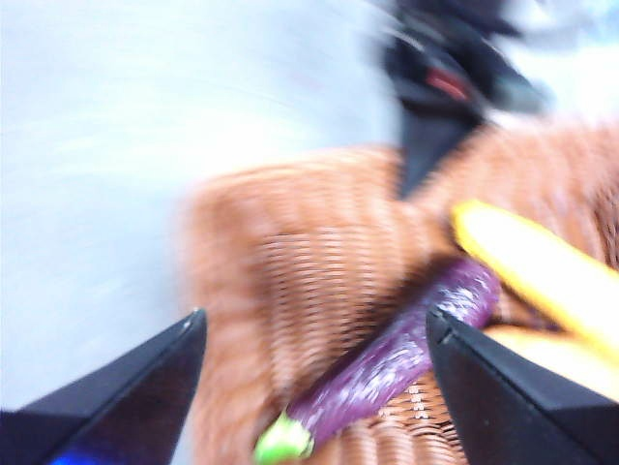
Prompt: Should the gripper move to the right or to the left in order to pull away from the eggplant?
Response: left

Prompt: so is the basket at [291, 252] more than 90 millimeters from the fingertips in a straight line or what?
Response: Yep.

Prompt: Which direction on screen, down or up, brings the eggplant to the basket at [291, 252]?
Response: up

